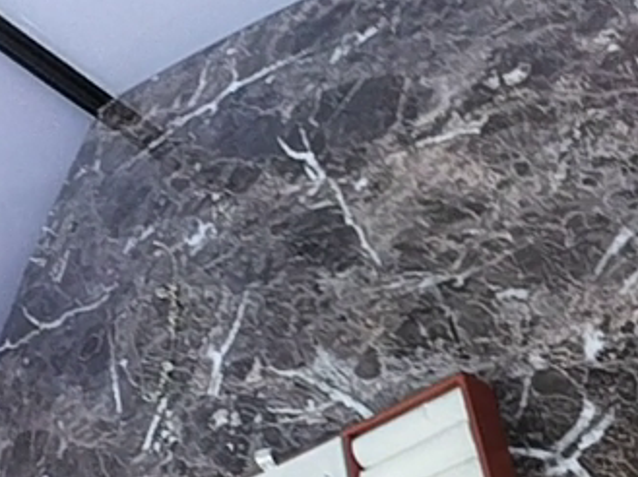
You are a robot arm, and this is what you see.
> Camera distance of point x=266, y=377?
Roughly 36.6 cm from the viewpoint.
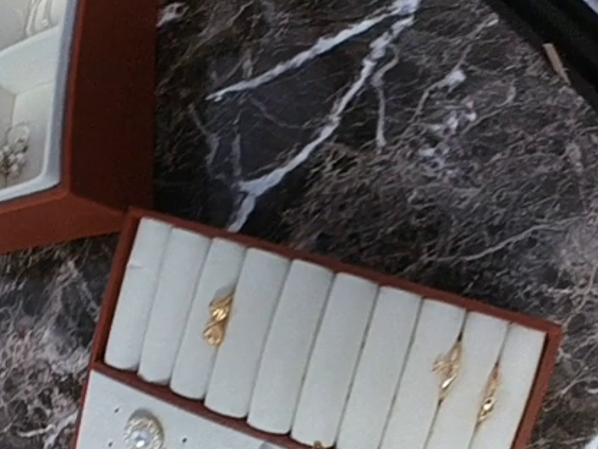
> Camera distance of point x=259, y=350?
Roughly 15.7 cm from the viewpoint.
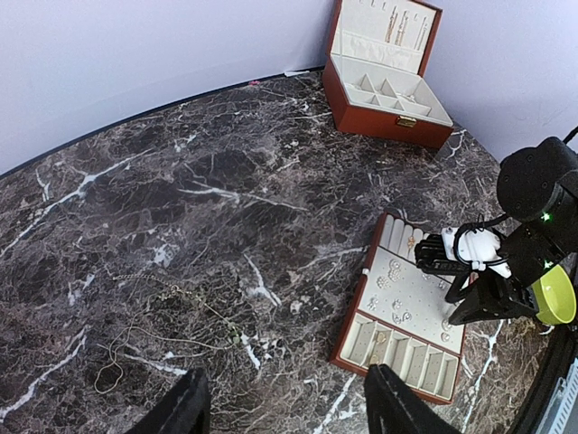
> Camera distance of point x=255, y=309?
Roughly 31.9 cm from the viewpoint.
